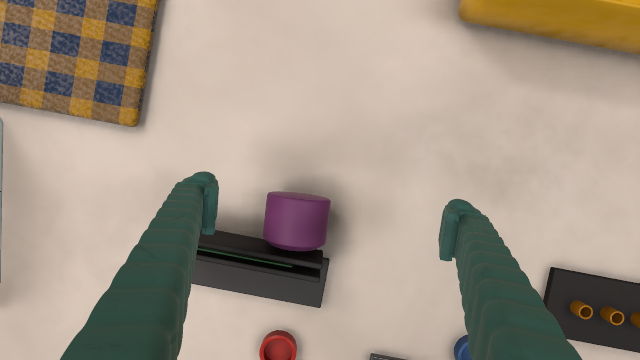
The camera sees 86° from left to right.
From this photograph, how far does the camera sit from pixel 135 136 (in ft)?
1.34

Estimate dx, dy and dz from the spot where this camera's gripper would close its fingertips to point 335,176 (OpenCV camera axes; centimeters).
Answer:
(1.1, -3.2, 10.7)

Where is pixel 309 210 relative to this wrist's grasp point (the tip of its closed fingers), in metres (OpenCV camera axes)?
(-0.018, 0.003, 0.042)

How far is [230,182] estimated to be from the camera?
1.347 feet

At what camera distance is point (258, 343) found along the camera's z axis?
1.372ft

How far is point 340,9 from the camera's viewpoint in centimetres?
40.1

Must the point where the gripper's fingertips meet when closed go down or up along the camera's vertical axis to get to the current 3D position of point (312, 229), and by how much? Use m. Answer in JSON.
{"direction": "down", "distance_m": 0.022}

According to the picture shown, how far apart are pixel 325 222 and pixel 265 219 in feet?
0.21

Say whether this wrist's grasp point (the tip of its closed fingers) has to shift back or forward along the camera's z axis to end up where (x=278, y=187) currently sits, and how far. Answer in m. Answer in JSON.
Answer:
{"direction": "forward", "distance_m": 0.108}

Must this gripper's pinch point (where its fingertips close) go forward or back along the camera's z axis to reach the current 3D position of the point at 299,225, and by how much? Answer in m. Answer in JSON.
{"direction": "forward", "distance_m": 0.041}

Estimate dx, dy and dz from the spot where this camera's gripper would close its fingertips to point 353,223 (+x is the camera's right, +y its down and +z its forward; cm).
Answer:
(3.2, 2.4, 10.9)

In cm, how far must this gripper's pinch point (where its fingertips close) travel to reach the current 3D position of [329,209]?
6.9

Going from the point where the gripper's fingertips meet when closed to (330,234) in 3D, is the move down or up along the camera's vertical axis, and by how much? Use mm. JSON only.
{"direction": "down", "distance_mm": 38}

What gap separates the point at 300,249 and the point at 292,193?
0.07 m

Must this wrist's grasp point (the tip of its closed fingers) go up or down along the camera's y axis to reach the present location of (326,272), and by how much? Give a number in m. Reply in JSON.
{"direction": "down", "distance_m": 0.082}

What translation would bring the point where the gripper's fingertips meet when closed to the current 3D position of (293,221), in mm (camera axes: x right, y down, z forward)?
(-34, 14, 40)

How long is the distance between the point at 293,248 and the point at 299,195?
0.197 feet

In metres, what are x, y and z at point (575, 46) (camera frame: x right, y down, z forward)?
(0.297, -0.155, 0.400)

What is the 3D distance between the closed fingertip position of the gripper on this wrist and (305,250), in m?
0.07

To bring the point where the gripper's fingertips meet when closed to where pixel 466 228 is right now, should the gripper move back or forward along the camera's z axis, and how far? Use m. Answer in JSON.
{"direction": "back", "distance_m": 0.072}
